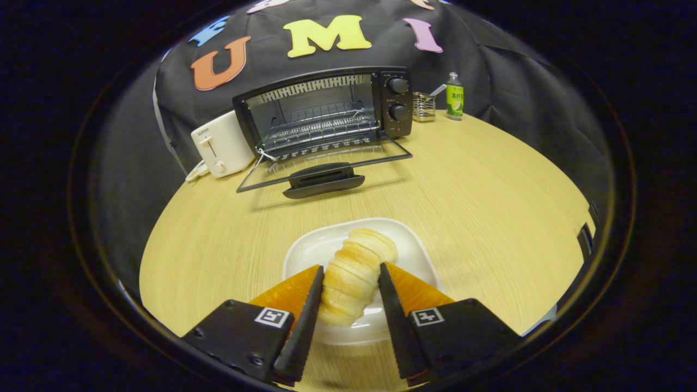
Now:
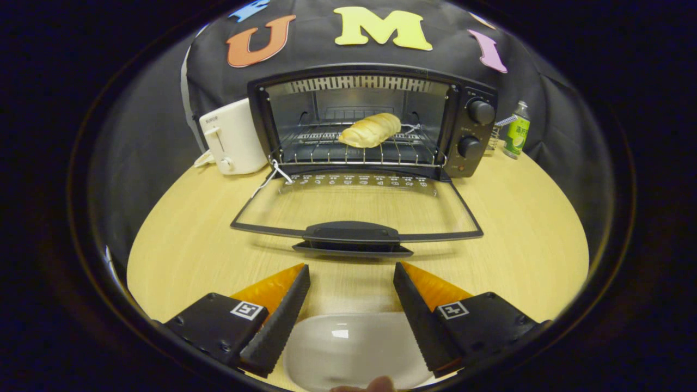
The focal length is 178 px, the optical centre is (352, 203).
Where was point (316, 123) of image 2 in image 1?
[284, 124]
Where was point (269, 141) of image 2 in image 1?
[253, 138]
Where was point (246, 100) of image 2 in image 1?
[232, 111]
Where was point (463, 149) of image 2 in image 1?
[393, 114]
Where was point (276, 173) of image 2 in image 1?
[263, 157]
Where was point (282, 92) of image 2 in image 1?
[256, 103]
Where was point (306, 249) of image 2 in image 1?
[292, 191]
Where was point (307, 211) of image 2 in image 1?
hidden
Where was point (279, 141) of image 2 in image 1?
[260, 138]
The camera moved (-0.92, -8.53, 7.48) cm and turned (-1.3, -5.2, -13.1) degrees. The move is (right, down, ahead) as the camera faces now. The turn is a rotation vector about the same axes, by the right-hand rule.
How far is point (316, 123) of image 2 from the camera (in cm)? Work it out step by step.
In image 1: (284, 124)
Lens distortion: too large to triangulate
Depth by eye ≈ 36.7 cm
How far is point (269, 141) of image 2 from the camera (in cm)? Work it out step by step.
In image 1: (253, 138)
Lens distortion: too large to triangulate
Depth by eye ≈ 22.3 cm
